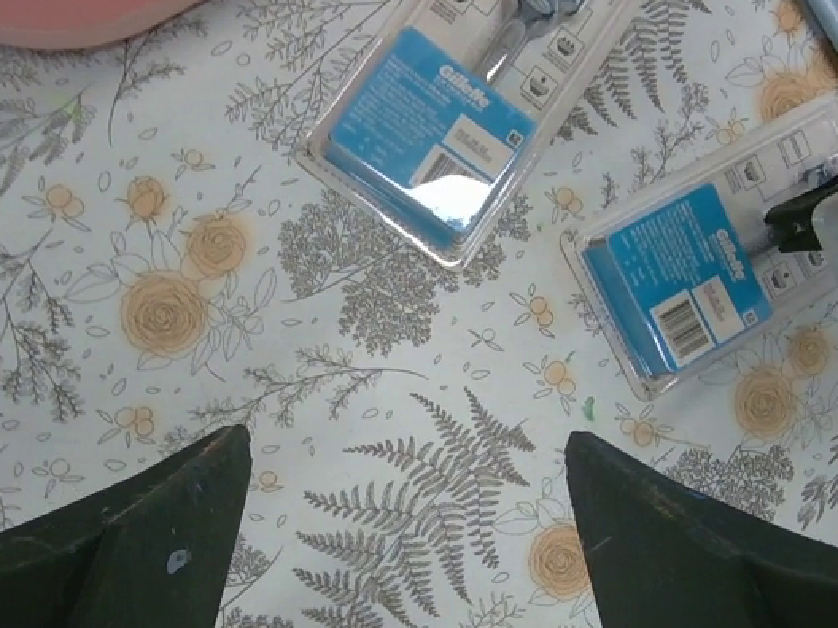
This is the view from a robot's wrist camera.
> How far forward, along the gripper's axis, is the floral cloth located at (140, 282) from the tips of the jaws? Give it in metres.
0.136 m
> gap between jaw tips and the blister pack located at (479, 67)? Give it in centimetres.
24.6 cm
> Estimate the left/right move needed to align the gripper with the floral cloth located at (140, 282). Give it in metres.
0.128 m to the left
